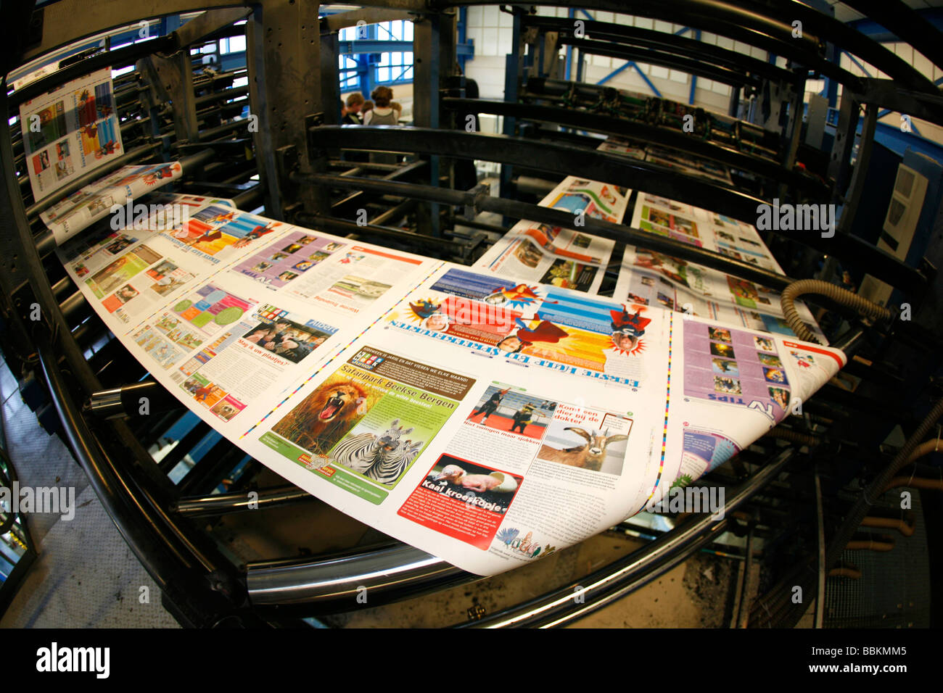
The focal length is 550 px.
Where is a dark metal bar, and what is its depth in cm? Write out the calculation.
Position in the image: (618, 177)
Opposite edges: (311, 130), (924, 276)
Span in pixels = √((924 - 311)² + (276 - 130)²) = 630 px
True span ≈ 165.0 cm
Distance = focal length × true span / span in pixels = 550 × 165.0 / 630 = 144.0 cm
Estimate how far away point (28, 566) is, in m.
1.74
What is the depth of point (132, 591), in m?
1.67
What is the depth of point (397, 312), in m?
1.25
